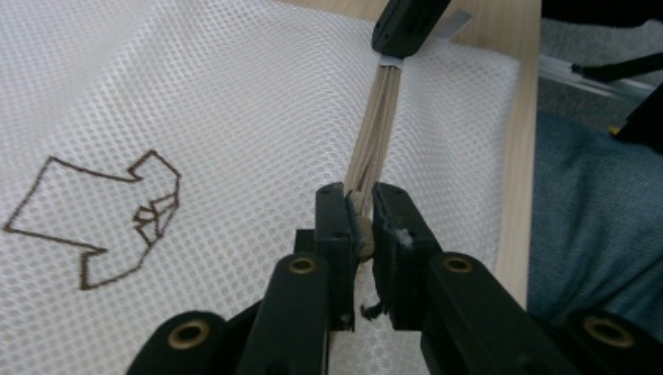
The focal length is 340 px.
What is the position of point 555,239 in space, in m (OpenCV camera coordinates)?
(0.152, 0.035, 0.228)

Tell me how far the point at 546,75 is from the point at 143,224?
1.33m

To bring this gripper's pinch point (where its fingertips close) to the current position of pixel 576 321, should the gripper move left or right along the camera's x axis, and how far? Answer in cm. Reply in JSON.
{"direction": "right", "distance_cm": 3.1}

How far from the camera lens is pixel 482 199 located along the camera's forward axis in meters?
0.17

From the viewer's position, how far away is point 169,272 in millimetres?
138

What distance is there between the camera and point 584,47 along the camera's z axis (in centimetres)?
122.4

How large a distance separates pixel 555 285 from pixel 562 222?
0.139ft

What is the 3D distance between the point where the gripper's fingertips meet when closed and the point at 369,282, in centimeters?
2.7

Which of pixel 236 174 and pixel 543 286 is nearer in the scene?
pixel 236 174

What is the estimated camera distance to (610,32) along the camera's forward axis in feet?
4.21

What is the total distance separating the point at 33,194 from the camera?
145mm

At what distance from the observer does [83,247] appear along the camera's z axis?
0.14 metres

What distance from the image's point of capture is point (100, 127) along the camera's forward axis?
0.531 feet

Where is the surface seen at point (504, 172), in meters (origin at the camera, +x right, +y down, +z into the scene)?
(0.090, -0.008, 0.176)

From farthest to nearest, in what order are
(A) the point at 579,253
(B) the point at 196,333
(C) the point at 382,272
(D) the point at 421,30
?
(A) the point at 579,253 > (D) the point at 421,30 > (C) the point at 382,272 > (B) the point at 196,333

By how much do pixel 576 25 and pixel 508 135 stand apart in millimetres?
1488

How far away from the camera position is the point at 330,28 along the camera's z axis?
0.20 meters

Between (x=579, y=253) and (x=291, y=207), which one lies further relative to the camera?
(x=579, y=253)

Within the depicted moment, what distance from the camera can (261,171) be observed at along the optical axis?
16.3 centimetres

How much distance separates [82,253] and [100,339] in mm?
36

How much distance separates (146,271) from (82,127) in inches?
3.14

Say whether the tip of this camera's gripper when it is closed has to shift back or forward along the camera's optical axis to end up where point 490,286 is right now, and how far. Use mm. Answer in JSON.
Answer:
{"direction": "back", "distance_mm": 52}

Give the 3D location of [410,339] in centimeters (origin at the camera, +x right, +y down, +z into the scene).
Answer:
(2.4, 4.7, 10.3)

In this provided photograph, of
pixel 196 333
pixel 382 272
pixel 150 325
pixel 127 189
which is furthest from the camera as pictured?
pixel 127 189

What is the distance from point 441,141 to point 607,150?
149 mm

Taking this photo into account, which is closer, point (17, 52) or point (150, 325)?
point (150, 325)

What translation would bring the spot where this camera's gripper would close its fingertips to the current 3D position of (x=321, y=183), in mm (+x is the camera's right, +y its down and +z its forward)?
(-14, -9, 47)
